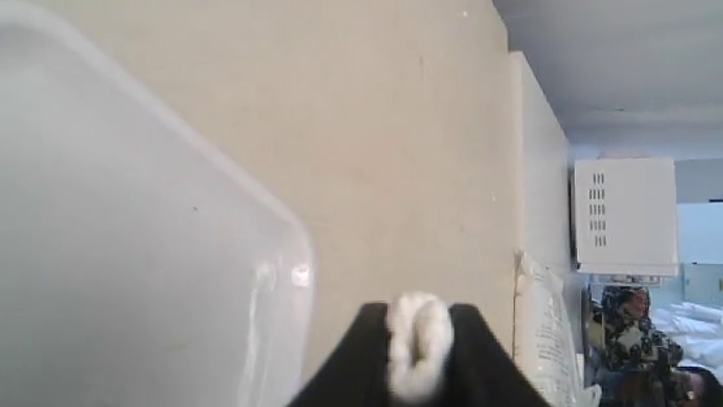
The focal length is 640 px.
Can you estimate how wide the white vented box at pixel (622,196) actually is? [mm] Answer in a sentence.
The white vented box at pixel (622,196) is roughly 239 mm across.
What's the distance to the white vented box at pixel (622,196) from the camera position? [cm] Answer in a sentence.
Seen from the camera, the white vented box at pixel (622,196) lies at a depth of 159.4 cm.
